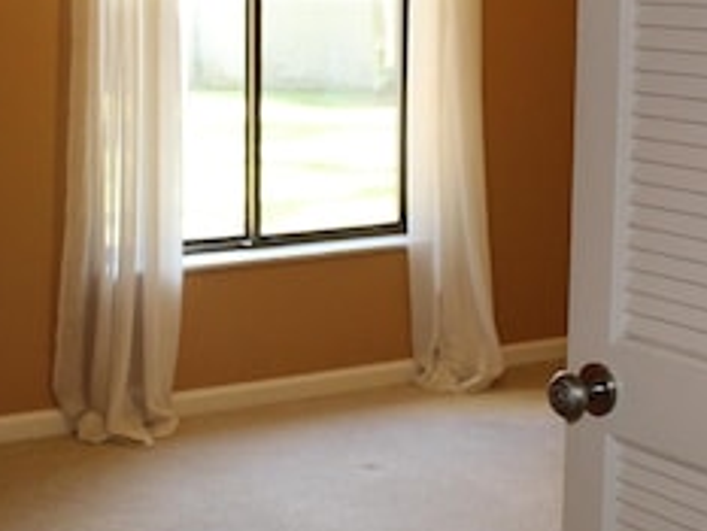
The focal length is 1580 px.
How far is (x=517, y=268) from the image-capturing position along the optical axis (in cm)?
591

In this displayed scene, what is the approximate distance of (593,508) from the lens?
215 cm

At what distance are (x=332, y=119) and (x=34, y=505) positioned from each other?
1832 mm

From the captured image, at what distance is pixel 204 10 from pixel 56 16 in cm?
59

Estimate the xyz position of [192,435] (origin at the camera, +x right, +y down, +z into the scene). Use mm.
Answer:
(-511, 536, 5024)

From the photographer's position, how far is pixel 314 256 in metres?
5.42

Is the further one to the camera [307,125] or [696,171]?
[307,125]

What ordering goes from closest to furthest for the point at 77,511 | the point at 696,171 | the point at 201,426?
the point at 696,171 < the point at 77,511 < the point at 201,426

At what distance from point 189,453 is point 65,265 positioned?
690 millimetres

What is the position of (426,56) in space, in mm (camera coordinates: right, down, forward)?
(248, -718, 5414)

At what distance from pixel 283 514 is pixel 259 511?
0.23 feet

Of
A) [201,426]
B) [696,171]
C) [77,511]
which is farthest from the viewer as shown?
[201,426]

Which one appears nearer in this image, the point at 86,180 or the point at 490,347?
the point at 86,180

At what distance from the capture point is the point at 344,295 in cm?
552

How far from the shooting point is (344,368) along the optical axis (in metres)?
5.57

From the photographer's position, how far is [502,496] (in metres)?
4.54

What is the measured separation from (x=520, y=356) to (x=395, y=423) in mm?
909

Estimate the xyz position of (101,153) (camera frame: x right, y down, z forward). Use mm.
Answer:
(-767, -341, 4762)

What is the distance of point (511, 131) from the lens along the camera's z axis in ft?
19.1

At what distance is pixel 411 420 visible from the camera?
523 cm

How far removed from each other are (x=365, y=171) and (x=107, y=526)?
188 centimetres

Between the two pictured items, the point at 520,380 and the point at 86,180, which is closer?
the point at 86,180

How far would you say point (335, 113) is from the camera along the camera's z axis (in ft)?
18.1
